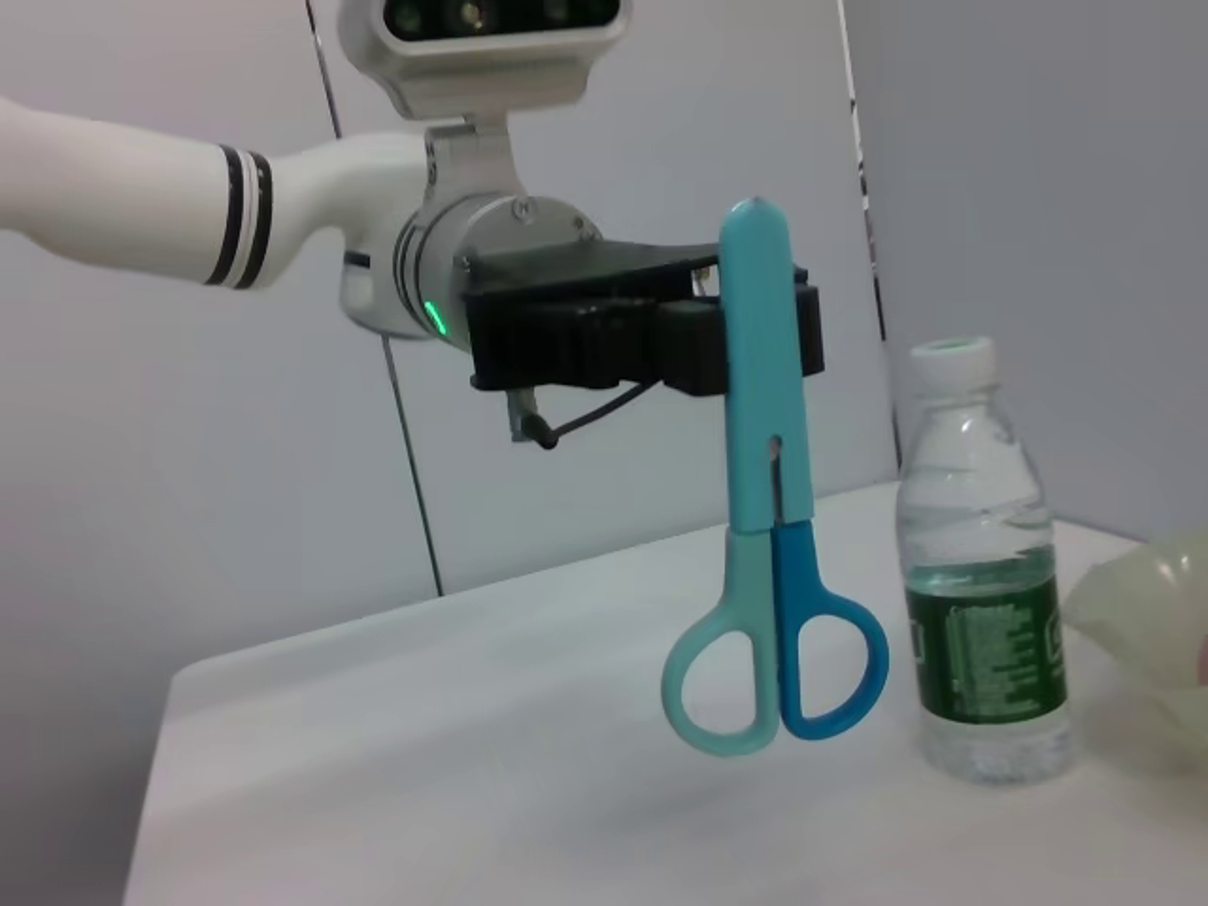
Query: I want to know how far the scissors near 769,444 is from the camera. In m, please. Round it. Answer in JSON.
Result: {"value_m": 0.32}
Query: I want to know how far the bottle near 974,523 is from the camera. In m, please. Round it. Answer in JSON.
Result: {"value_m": 0.44}
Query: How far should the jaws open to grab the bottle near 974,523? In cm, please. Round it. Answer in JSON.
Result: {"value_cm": 6}
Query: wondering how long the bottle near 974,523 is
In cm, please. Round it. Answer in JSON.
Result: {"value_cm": 18}
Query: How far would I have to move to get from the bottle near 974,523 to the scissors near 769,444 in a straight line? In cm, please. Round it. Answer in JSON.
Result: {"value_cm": 16}
